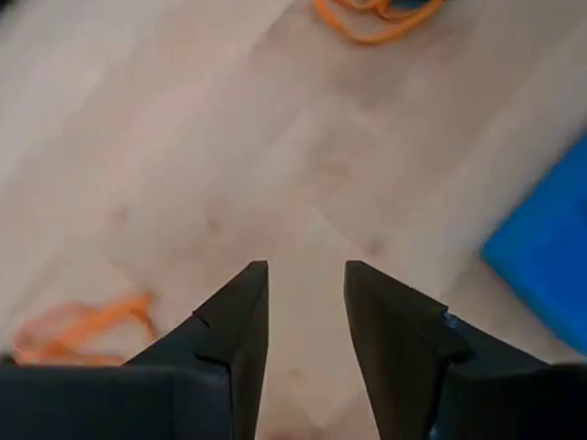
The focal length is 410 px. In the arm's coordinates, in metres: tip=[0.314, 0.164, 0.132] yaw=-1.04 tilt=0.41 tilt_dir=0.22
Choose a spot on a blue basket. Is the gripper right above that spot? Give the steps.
Blue basket: at (578, 249)
Spot straight below the gripper: (258, 257)
Error right in the picture ≈ 0.206 m
Error up in the picture ≈ 0.002 m
Picture right, in the arm's axes = (cos(yaw), sin(yaw)) = (cos(-1.04), sin(-1.04)) = (0.506, -0.862)
Picture up, in the arm's axes = (-sin(yaw), cos(yaw)) = (0.862, 0.506)
Move = error right × picture right + error up × picture up = 0.206 × (0.506, -0.862) + 0.002 × (0.862, 0.506) = (0.106, -0.177) m
Goal = tip + move = (0.314, 0.164) + (0.106, -0.177) = (0.420, -0.013) m
Length of the move = √(0.106² + (-0.177)²) = 0.206 m
Lined up (within 0.02 m)? 0.206 ≥ 0.02, so no
